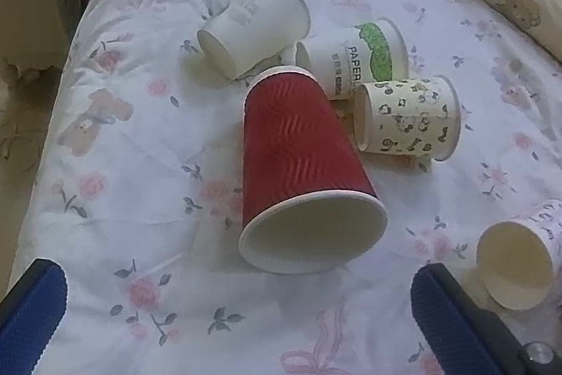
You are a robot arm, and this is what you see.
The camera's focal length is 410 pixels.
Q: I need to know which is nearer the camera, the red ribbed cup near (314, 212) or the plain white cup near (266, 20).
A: the red ribbed cup
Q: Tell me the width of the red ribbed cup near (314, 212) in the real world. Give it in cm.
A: 7.1 cm
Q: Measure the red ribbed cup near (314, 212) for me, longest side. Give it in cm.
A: 13.0 cm
